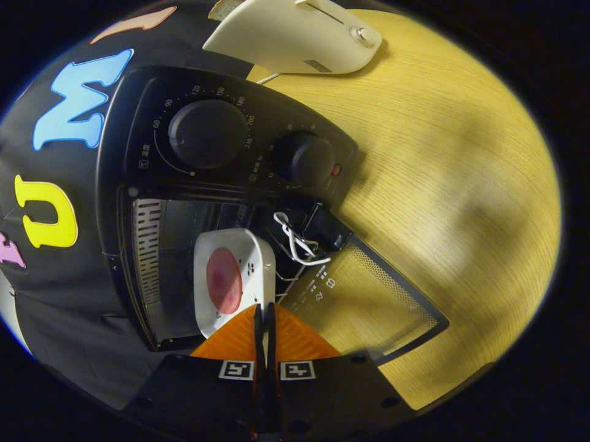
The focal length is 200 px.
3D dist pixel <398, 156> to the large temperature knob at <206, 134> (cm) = 13.9
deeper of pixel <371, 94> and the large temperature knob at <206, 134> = pixel <371, 94>
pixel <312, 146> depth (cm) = 11.1
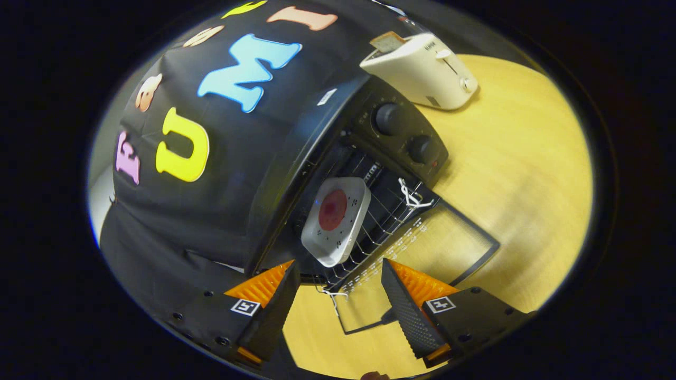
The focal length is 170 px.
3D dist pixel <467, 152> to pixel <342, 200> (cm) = 22.6
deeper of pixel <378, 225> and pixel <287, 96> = pixel <287, 96>
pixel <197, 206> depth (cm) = 50.4
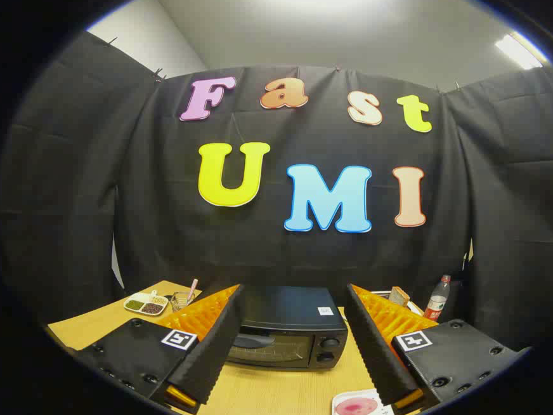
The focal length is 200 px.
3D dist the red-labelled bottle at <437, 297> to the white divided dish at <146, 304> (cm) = 102.5
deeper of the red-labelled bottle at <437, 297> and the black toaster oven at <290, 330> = red-labelled bottle
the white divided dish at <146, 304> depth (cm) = 52.5
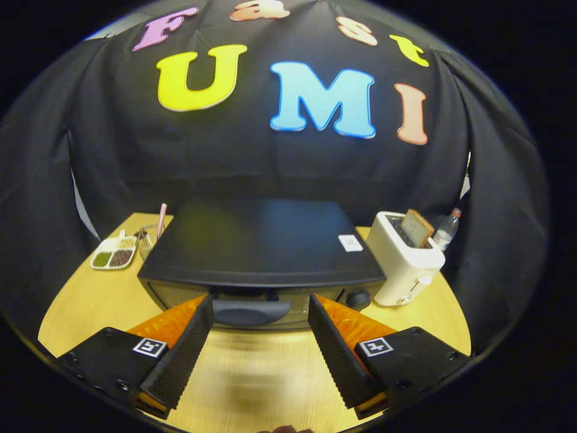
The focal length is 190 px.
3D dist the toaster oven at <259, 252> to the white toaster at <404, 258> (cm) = 25.2
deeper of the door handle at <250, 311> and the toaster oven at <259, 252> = toaster oven
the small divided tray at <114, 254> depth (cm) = 34.3
